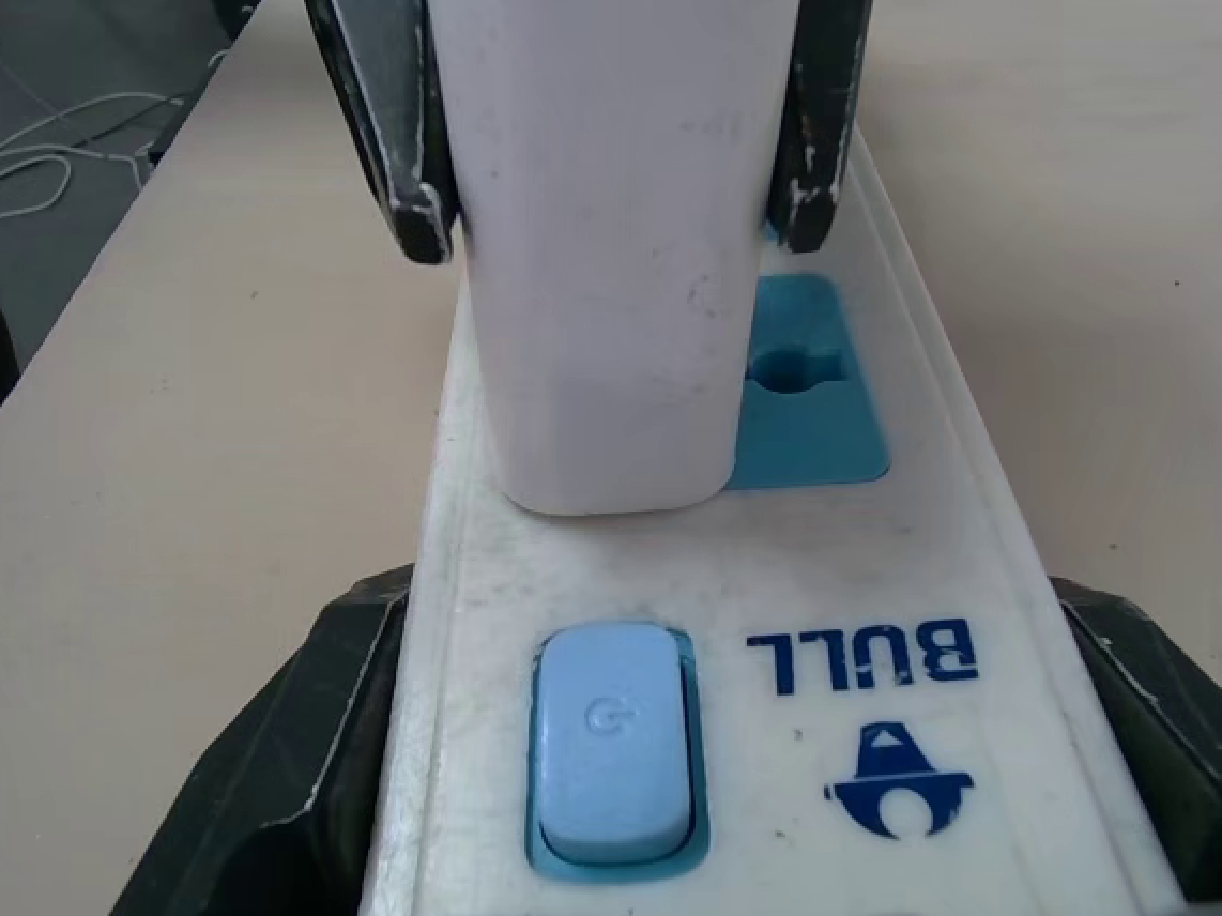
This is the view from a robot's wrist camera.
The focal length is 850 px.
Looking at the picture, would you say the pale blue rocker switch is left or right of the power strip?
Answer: left
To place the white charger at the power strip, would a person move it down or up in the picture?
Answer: down
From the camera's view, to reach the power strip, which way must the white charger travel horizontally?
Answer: right
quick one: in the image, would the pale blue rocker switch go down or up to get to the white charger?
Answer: up
